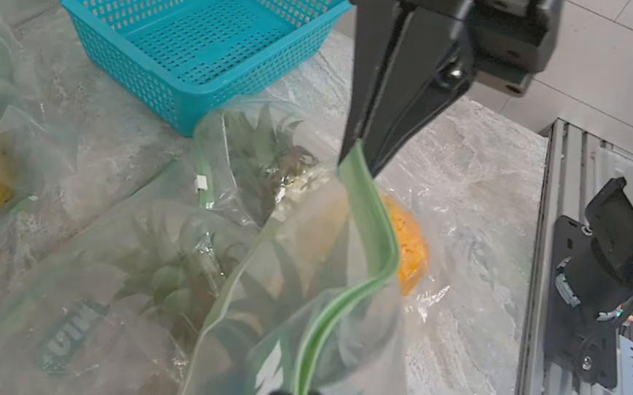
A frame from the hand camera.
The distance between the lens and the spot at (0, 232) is 44 centimetres.
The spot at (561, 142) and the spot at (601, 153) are 7 centimetres apart.
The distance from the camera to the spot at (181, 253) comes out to 48 centimetres.
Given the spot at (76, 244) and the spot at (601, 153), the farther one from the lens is the spot at (601, 153).
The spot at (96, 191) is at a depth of 49 centimetres.
